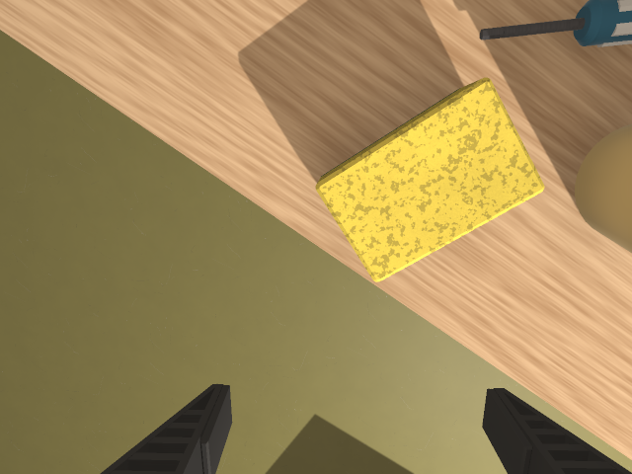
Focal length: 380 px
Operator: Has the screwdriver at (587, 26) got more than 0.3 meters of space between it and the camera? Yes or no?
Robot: No.
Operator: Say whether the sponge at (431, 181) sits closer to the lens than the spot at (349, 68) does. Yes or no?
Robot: Yes.
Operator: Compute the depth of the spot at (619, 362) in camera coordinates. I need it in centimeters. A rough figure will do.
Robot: 23 centimeters.
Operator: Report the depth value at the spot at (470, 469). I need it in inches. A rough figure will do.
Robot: 39 inches.
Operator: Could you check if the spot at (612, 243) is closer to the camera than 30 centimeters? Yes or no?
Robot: Yes.
